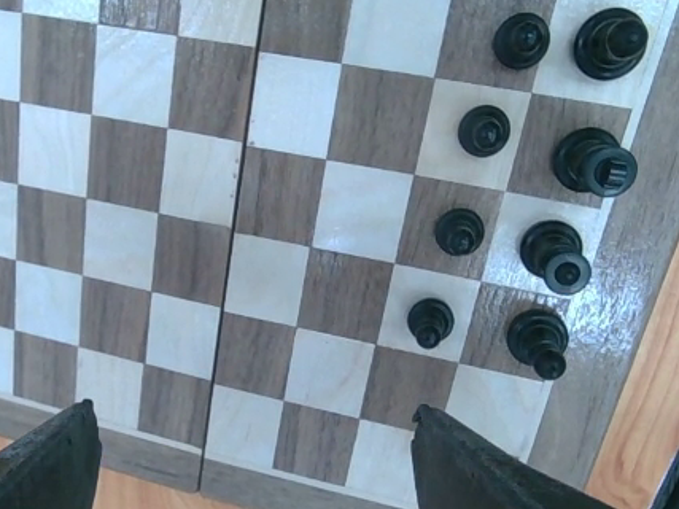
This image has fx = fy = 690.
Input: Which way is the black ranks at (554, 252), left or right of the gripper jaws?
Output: Looks like right.
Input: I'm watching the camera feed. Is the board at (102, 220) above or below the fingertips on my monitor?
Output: In the image, the board at (102, 220) is above the fingertips.
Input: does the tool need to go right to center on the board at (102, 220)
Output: No
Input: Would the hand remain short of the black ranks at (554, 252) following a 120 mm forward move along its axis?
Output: No
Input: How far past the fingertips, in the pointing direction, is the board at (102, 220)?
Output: About 11.9 cm.
